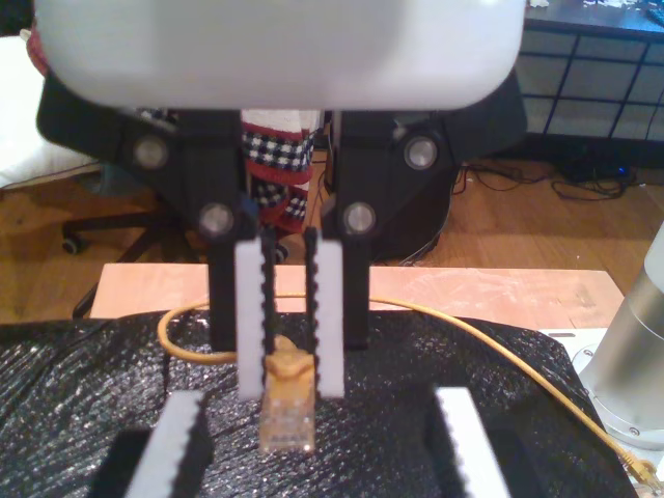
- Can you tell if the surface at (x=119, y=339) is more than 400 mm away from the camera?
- yes
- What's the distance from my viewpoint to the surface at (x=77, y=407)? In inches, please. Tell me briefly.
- In camera coordinates, the surface at (x=77, y=407) has a depth of 18 in.
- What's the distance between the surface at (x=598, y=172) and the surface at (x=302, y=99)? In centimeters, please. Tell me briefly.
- distance from the surface at (x=598, y=172) to the surface at (x=302, y=99) is roughly 265 cm
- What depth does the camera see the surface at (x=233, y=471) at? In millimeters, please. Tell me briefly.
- The surface at (x=233, y=471) appears at a camera distance of 427 mm.
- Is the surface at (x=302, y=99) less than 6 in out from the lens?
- yes
